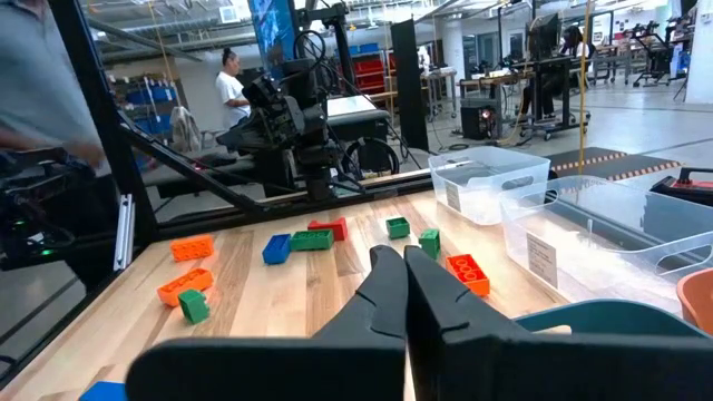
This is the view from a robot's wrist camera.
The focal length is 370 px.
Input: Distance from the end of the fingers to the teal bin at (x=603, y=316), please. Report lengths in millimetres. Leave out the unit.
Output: 211
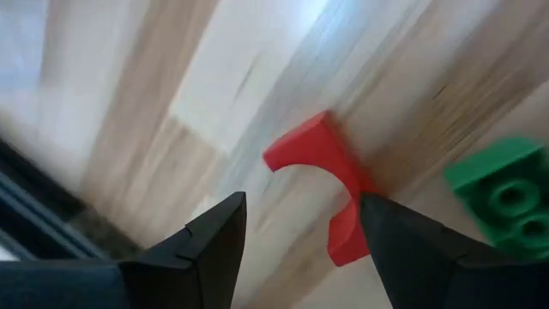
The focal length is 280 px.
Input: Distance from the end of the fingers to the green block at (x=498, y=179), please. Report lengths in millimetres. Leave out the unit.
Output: 73
